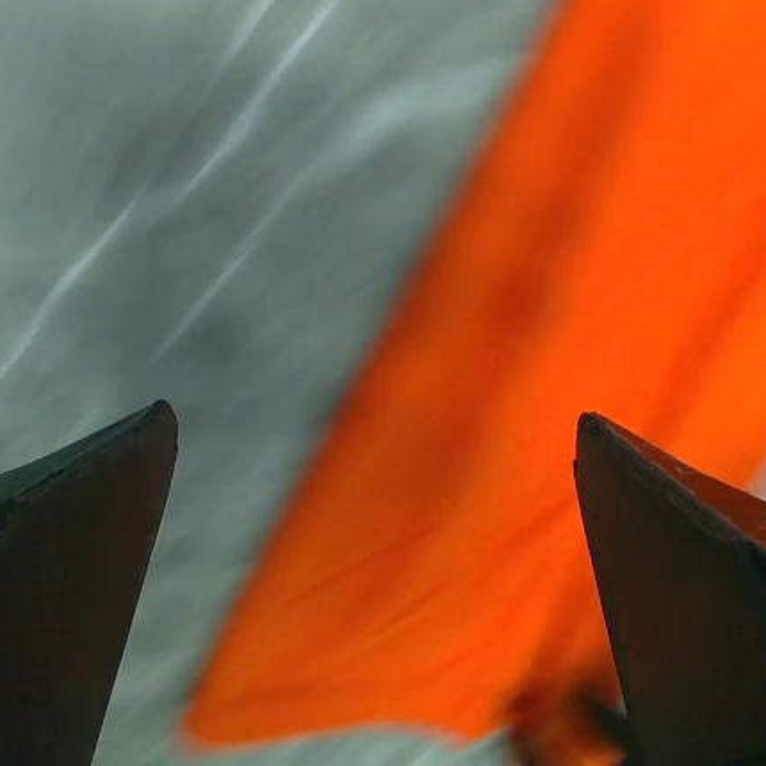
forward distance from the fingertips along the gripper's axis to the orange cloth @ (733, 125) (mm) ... 107
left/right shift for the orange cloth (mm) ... right by 107
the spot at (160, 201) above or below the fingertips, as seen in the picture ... above
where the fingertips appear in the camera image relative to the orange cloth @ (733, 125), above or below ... below
